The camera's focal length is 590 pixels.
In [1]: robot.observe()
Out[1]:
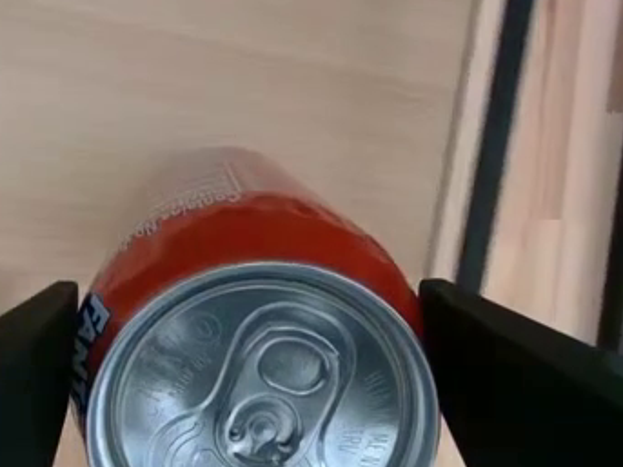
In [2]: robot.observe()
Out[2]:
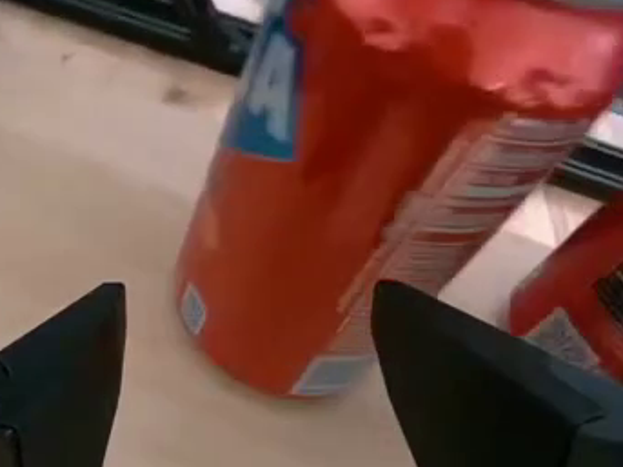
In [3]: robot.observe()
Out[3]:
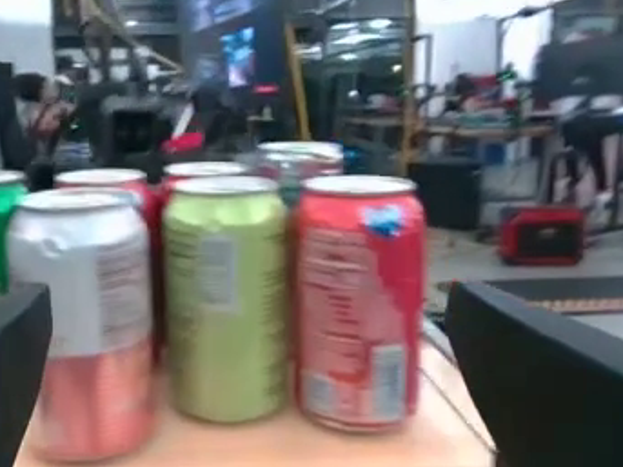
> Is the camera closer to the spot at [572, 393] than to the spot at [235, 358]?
yes
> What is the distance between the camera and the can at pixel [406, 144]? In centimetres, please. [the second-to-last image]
approx. 10.5 cm
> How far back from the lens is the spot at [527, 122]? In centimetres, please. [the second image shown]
approx. 10.3 cm
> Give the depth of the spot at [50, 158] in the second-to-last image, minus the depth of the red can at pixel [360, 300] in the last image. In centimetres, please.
-10.0 cm
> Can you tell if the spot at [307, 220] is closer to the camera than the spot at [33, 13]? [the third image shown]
yes
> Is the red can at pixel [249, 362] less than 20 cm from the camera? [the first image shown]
yes
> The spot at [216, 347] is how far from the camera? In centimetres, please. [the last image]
approx. 29.5 cm
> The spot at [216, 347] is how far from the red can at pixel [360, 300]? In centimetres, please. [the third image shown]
approx. 7.4 cm
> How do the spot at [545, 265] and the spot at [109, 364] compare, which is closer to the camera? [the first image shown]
the spot at [109, 364]
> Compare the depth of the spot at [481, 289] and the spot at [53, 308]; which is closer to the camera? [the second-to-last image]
the spot at [53, 308]
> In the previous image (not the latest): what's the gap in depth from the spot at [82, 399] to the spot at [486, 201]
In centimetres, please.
approx. 4.2 cm
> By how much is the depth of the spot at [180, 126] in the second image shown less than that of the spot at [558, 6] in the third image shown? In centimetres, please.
463.7 cm
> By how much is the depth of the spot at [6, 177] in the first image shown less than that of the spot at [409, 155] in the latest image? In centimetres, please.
480.3 cm
